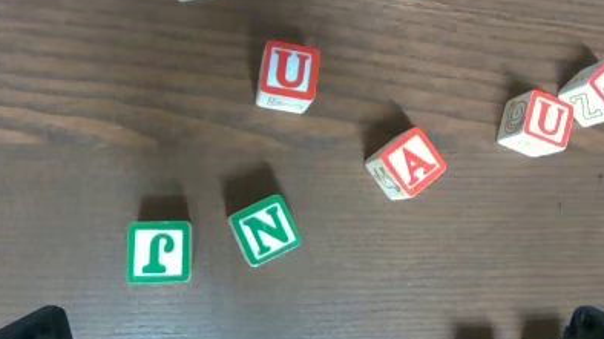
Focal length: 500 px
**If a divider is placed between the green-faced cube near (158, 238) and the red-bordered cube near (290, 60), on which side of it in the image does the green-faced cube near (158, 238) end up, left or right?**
left

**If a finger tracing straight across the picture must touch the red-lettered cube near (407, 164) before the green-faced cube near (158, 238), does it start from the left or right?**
right

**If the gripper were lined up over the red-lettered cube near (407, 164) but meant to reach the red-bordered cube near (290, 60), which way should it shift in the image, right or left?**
left

